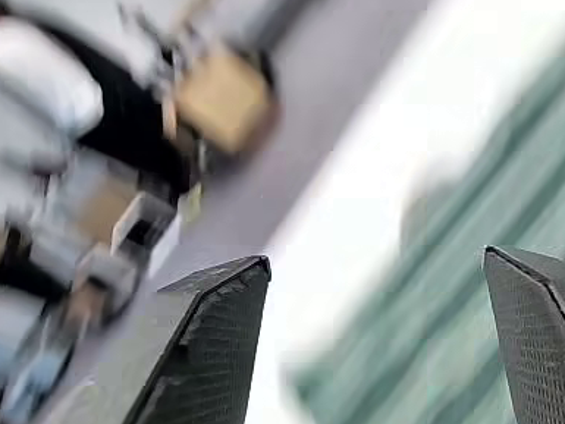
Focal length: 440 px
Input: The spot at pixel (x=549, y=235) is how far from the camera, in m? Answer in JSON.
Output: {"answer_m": 0.205}
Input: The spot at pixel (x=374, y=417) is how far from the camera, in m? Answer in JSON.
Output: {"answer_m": 0.231}
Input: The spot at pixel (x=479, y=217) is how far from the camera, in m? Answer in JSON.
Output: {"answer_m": 0.252}
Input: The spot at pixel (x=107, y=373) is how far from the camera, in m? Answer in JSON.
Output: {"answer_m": 0.063}
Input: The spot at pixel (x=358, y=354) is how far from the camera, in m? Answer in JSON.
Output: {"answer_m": 0.267}
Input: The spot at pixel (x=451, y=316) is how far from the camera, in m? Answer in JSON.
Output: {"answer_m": 0.229}
